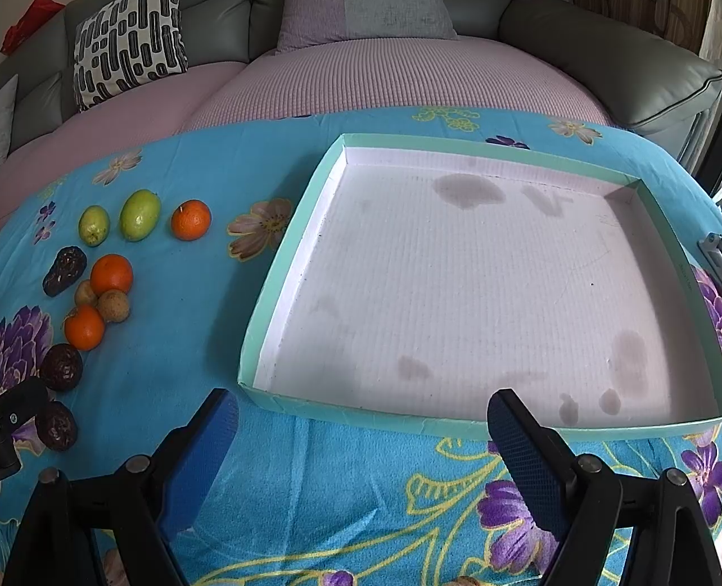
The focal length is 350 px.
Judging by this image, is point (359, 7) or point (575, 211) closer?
point (575, 211)

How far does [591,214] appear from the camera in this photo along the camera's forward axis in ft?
0.801

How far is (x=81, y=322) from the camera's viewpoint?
189 millimetres

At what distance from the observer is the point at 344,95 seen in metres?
0.425

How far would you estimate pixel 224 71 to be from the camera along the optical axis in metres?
0.712

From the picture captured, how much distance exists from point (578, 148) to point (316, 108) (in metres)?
0.338

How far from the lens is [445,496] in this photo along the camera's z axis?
139mm

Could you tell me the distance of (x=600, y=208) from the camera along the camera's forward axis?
24.9cm

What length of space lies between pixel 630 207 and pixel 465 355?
0.243 m

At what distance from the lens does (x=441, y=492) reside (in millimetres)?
140

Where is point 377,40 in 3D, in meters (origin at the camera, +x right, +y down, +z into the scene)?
(0.034, -0.541, 0.591)

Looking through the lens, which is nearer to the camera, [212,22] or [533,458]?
[533,458]

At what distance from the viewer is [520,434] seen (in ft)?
0.271

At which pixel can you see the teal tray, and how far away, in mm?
(362, 413), 137 mm

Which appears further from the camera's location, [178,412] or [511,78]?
[511,78]

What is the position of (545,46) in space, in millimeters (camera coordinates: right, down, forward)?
(411, -554, 543)

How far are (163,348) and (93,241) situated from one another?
18.3 centimetres

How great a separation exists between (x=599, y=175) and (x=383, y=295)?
23.5 centimetres
